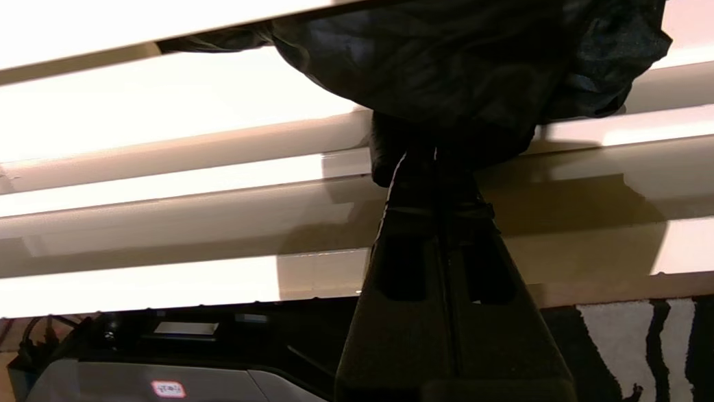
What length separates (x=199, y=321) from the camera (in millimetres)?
486

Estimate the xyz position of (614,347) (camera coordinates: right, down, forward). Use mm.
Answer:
(371, 211, 614)

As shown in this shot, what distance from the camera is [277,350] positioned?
43.9cm

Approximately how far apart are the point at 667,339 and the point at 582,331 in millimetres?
116

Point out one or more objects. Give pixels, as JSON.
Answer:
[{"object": "umbrella", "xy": [484, 55]}]

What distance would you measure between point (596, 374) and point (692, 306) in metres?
0.167

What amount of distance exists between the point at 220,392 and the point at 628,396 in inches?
23.21

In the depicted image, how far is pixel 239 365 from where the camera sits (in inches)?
16.88

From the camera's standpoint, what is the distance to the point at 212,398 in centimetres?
45.3

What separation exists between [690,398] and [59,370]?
2.687 feet

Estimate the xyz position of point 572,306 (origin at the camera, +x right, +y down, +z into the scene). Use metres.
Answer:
(0.302, 0.148, 0.603)

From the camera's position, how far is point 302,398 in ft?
1.392

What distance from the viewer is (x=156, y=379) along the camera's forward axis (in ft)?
1.491

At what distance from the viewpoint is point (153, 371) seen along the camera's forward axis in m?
0.449

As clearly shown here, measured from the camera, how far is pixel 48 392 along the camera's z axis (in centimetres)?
48.9
